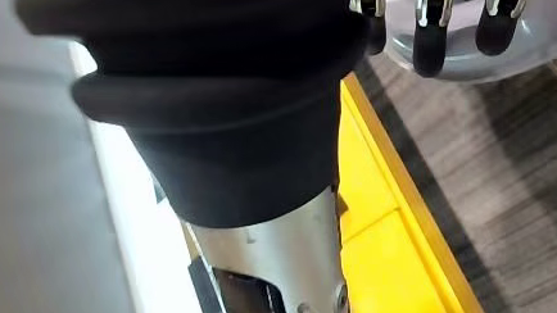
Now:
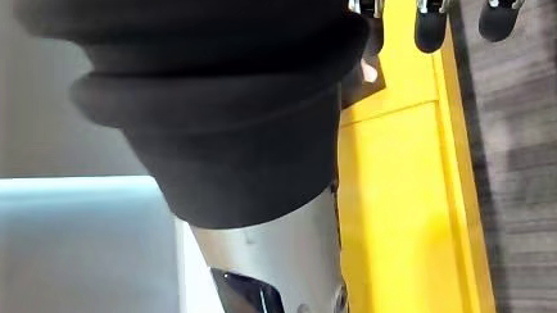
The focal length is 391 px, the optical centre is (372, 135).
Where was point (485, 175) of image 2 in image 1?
[474, 254]
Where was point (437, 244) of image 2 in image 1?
out of view
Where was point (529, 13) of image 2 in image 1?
[453, 94]
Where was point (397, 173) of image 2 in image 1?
[386, 295]
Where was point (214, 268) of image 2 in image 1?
on the gripper
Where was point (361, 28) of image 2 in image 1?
on the gripper
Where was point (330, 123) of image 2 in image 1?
on the gripper
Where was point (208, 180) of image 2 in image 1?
on the gripper
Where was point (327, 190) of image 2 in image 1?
on the gripper
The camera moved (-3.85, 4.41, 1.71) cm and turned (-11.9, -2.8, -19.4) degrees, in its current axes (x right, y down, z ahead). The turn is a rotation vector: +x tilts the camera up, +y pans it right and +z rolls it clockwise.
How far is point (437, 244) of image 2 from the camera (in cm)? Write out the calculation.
In image 1: out of view, so can't triangulate
Depth by eye ≈ 44.9 cm
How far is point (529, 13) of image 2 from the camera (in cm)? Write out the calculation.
In image 1: (453, 94)
Lens distortion: small
With the camera's turn undone = (453, 94) rotated by (11.9, 2.8, 19.4) degrees = (500, 44)
Parallax in y = 44 - 13 = 31 px
Pixels from centre = 44 - 135 = -91 px
Depth = (focal length × move down - pixels from centre × move ahead) / parallax = (391 × 4.41 - (-91) × 1.71) / 31 = (1724.31 - (-155.61)) / 31 = 1879.92 / 31 = 60.6 cm
